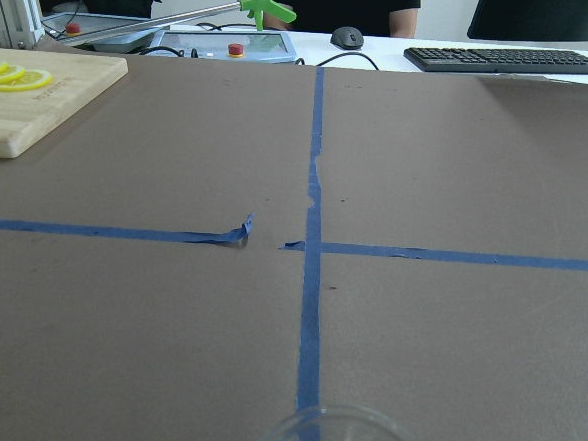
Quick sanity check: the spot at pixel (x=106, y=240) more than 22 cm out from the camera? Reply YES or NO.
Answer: YES.
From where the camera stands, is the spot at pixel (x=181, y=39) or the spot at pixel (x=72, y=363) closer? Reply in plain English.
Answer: the spot at pixel (x=72, y=363)
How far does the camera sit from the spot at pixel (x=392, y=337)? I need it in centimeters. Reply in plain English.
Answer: 23.3 cm.
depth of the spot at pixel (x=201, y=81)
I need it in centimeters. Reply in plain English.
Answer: 54.8 cm, roughly.
